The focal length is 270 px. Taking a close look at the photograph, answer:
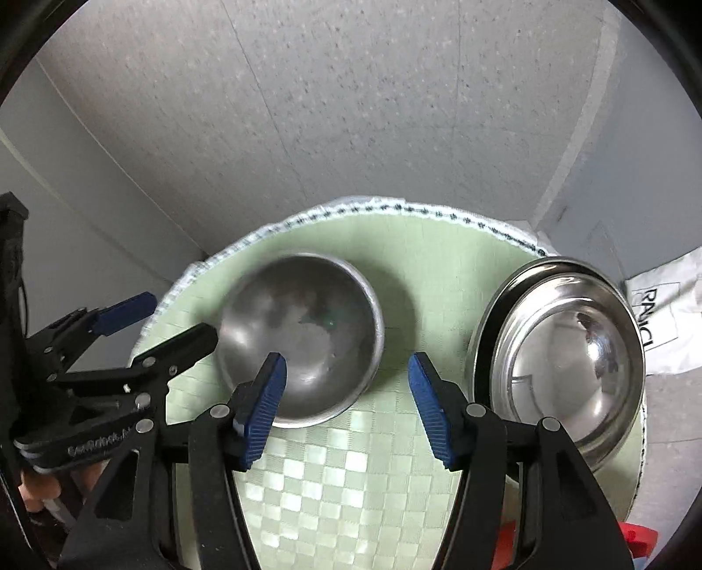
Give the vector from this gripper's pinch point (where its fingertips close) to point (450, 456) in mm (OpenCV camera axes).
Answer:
(30, 12, -64)

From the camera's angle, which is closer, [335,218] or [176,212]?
[335,218]

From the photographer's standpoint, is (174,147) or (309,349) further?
(174,147)

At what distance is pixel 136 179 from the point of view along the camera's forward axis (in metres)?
0.803

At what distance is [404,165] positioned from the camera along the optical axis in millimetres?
930

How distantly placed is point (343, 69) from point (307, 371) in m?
0.784

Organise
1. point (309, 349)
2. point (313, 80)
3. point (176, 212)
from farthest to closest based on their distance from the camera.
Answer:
point (176, 212)
point (313, 80)
point (309, 349)

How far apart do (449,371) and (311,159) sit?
912 millimetres

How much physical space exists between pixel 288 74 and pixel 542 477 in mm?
876

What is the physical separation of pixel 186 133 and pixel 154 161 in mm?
203

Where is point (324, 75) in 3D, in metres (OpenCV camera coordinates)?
(-0.058, -0.621, 0.583)

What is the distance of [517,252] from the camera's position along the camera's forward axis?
19.8 centimetres

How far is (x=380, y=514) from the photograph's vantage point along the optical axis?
0.500 ft

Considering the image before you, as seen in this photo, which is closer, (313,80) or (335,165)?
(313,80)

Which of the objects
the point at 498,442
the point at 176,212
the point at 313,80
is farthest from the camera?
the point at 176,212

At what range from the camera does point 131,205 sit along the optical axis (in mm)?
831

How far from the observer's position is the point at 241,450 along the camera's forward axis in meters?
0.067

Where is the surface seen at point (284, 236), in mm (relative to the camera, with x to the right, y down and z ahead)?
(-58, -55, 254)

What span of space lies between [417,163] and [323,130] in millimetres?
377

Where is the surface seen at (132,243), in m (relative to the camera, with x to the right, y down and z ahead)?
(-0.900, -0.214, 0.875)

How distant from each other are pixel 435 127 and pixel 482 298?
0.828 metres

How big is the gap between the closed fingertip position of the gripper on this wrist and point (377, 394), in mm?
74

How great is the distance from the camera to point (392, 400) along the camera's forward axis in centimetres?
18.5

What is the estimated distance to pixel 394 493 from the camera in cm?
15.8

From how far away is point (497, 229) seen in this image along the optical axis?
0.210 metres

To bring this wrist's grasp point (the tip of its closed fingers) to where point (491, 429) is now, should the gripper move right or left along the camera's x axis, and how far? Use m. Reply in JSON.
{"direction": "right", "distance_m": 0.044}

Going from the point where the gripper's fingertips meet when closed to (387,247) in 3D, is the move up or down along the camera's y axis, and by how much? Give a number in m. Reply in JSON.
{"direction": "up", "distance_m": 0.076}
